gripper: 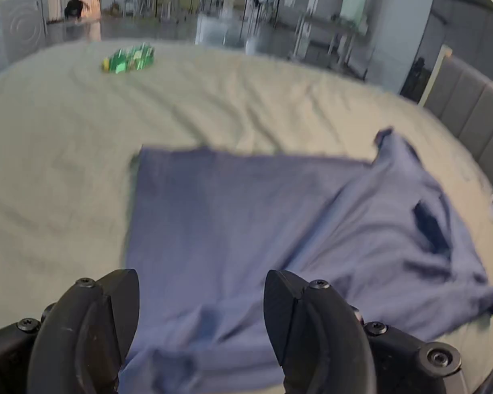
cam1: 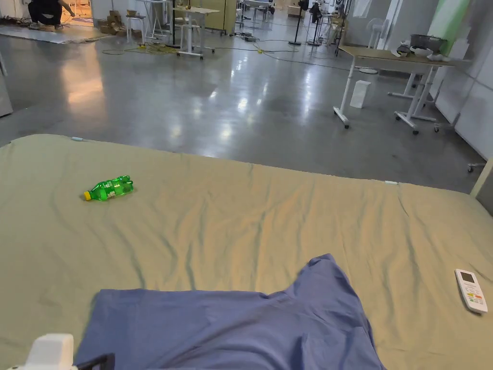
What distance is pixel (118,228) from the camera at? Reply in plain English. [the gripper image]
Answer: Maybe 213 millimetres.
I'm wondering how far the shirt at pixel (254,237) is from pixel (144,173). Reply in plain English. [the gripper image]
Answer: About 155 millimetres apart.
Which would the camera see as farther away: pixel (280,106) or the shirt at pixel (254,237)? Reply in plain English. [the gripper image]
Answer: Looks like pixel (280,106).
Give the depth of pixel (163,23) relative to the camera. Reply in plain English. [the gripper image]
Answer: Maybe 3669 millimetres.
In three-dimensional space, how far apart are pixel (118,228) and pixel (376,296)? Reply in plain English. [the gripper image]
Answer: Roughly 319 millimetres.
